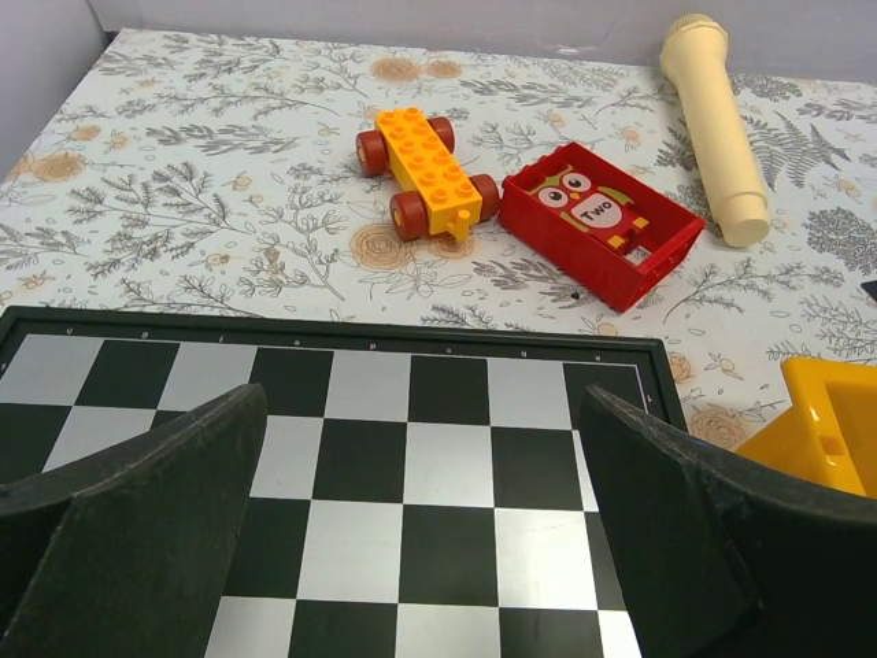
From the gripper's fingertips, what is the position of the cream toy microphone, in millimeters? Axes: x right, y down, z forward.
(208, -241, 260)
